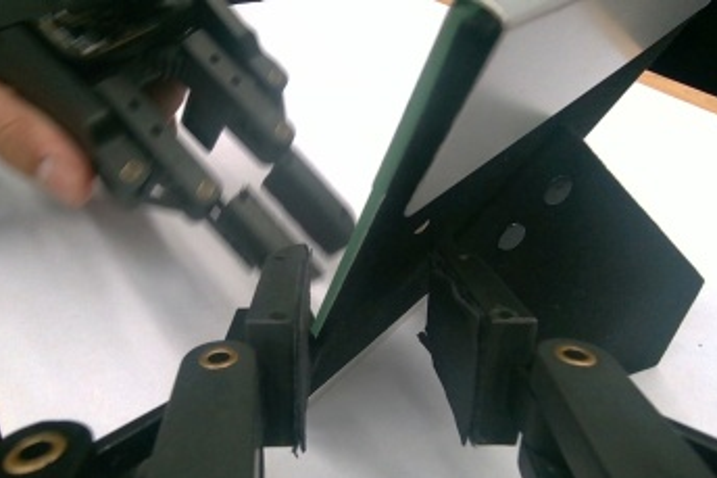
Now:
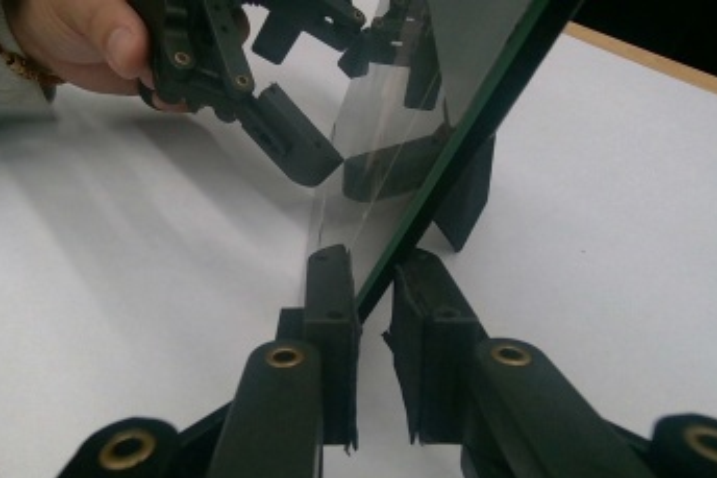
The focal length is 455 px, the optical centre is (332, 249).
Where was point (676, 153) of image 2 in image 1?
out of view
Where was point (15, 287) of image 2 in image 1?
[71, 355]
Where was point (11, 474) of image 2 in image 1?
out of view
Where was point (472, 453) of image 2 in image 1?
on the gripper
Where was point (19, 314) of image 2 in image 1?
[75, 389]
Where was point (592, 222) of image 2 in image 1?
[703, 306]
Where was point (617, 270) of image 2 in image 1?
out of view
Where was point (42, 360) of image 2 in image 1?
hidden
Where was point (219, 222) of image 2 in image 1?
hidden
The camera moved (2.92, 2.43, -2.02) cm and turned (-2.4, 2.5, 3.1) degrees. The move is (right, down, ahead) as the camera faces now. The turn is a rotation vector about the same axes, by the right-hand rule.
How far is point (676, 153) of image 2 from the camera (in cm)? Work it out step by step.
Match in image 1: out of view, so can't triangulate
Estimated depth ~ 30.0 cm
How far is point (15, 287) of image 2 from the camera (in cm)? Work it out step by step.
Match in image 1: (71, 355)
Lens distortion: small
With the camera's turn undone = (71, 355) rotated by (2.4, -2.5, -3.1) degrees = (52, 352)
Shift in y = 352 - 287 = 65 px
Pixels from centre = 352 - 249 = 103 px
Depth = (focal length * move down - pixels from centre * move ahead) / shift = (455 * 2.43 - 103 * (-2.02)) / 65 = (1105.65 - (-208.06)) / 65 = 1313.71 / 65 = 20.2 cm
